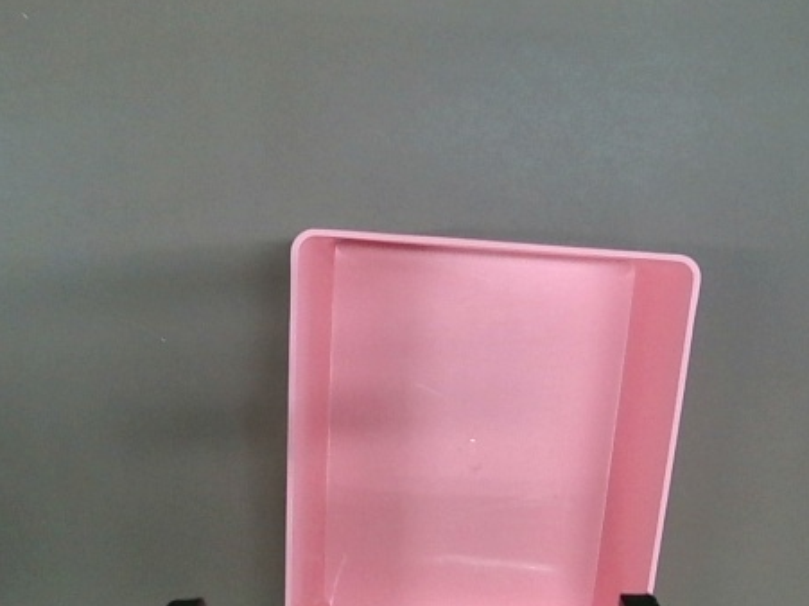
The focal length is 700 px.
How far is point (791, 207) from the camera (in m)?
0.50
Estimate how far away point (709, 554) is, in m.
0.56
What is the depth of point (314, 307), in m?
0.46
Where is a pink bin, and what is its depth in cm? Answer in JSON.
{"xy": [485, 388], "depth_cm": 52.4}
